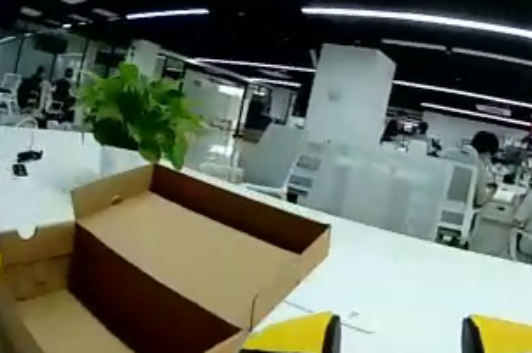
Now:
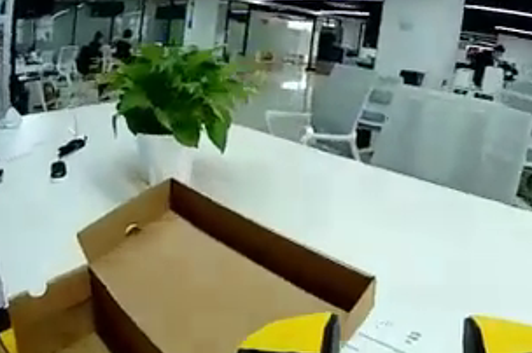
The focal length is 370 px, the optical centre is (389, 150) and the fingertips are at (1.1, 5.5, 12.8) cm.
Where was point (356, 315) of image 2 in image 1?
[308, 258]
